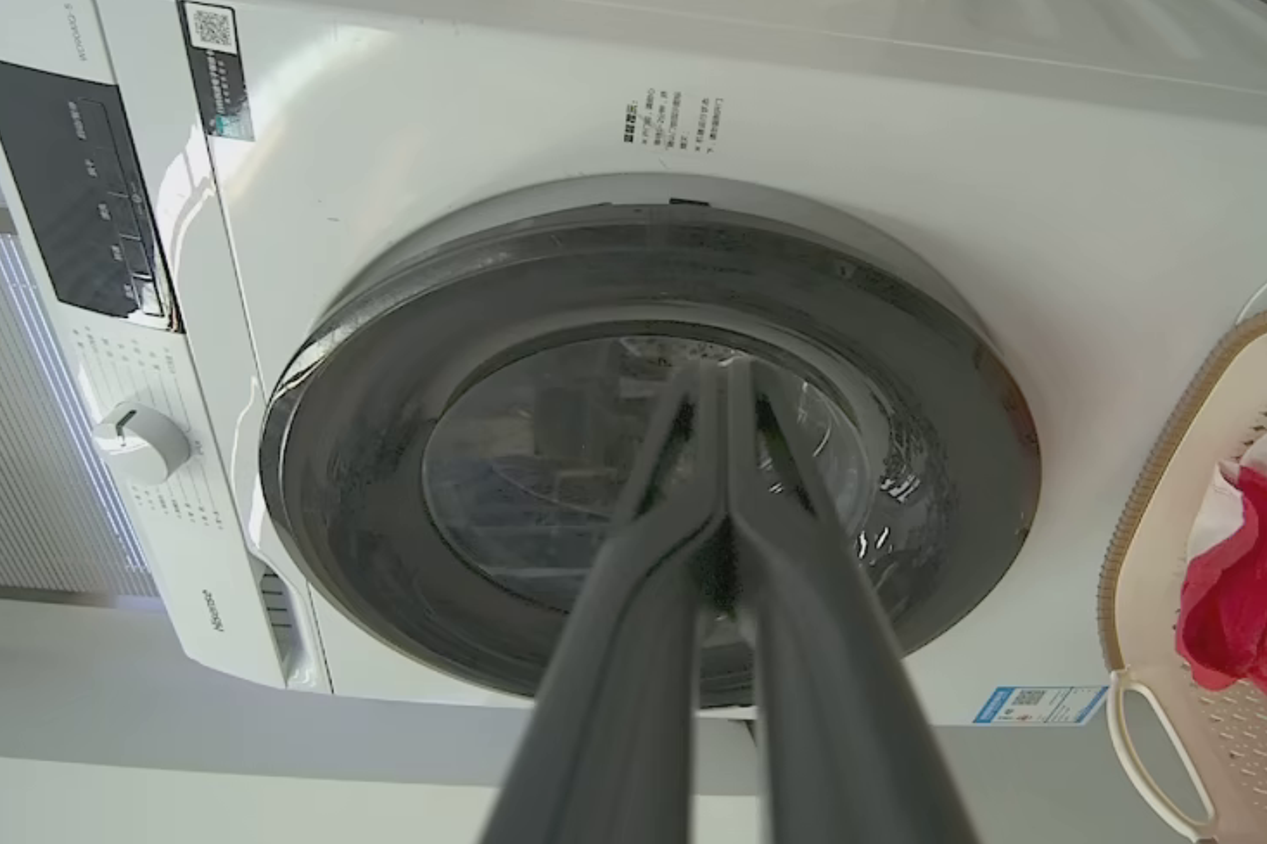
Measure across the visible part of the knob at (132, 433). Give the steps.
Real span ≈ 5.1 cm
Opposite edges: (113, 410), (166, 476)
Apparent span = √((166 - 113)² + (476 - 410)²) = 85 px
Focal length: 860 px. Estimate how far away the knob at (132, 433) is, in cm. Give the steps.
Depth = focal length × real span / apparent span = 860 × 5.1 / 85 = 51.6 cm
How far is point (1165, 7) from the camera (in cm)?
58.3
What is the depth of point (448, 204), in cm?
43.7
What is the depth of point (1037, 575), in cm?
62.9
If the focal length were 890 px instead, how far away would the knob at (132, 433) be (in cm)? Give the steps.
Depth = focal length × real span / apparent span = 890 × 5.1 / 85 = 53.4 cm
